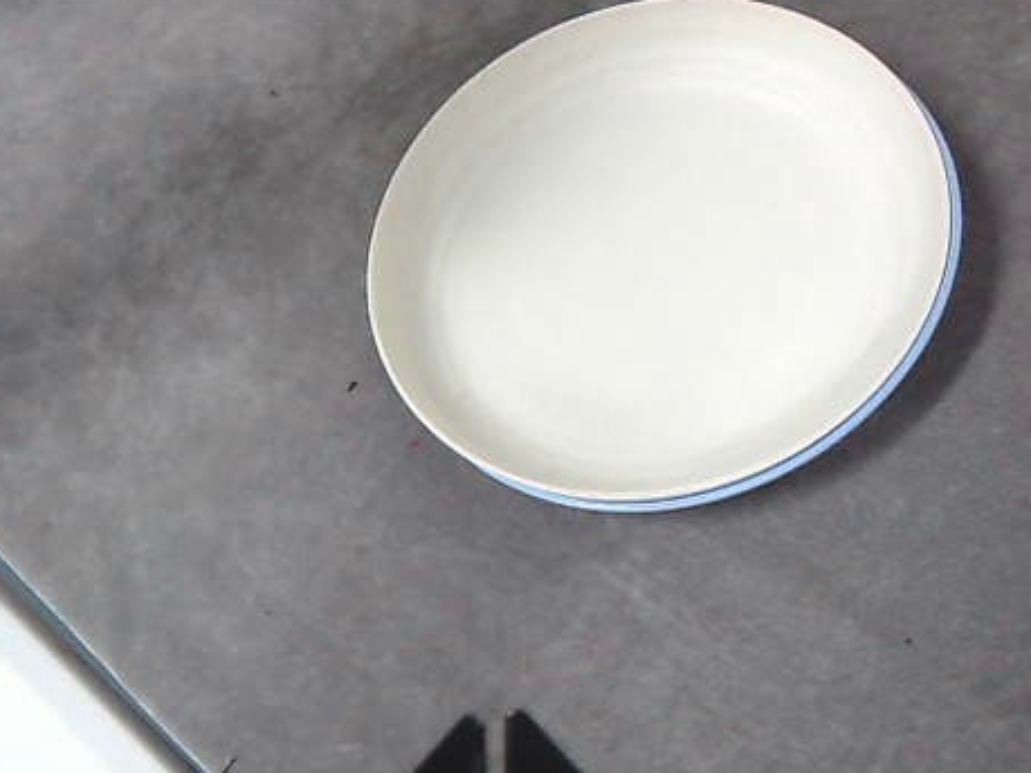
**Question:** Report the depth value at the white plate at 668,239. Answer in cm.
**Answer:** approx. 38 centimetres

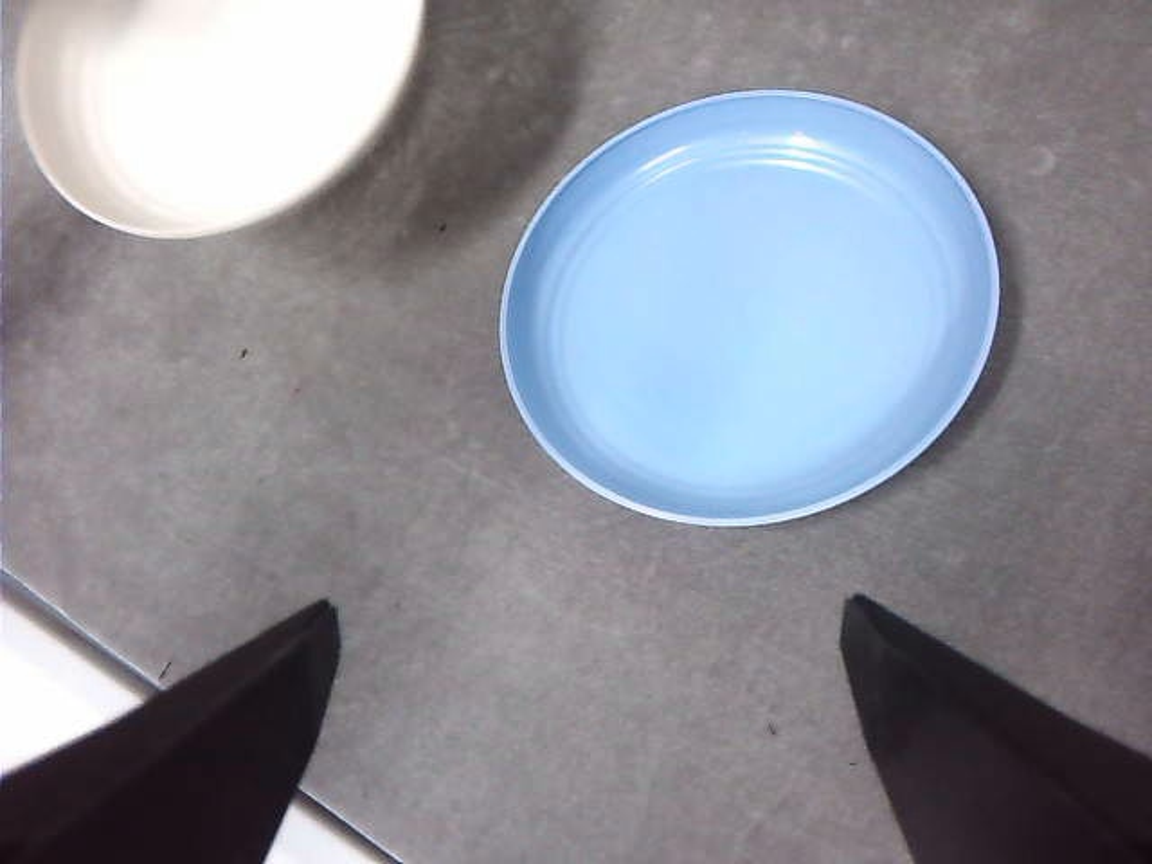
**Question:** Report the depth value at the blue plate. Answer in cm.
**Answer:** approx. 35 centimetres

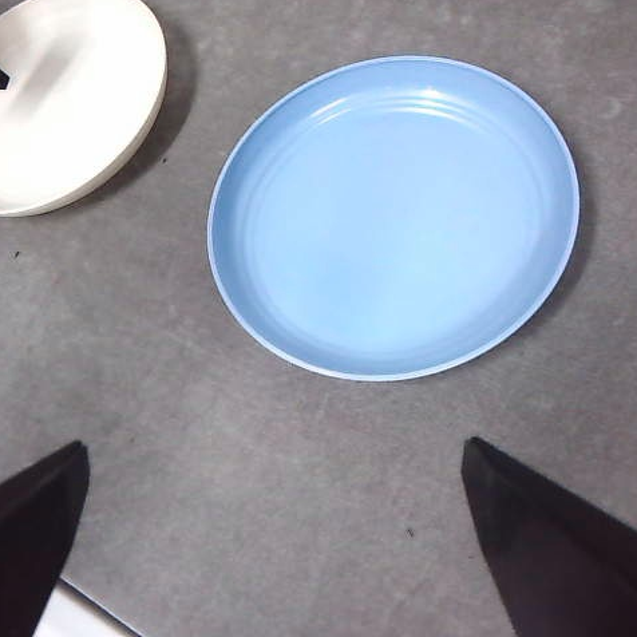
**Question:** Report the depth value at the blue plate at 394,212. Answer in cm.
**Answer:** approx. 35 centimetres

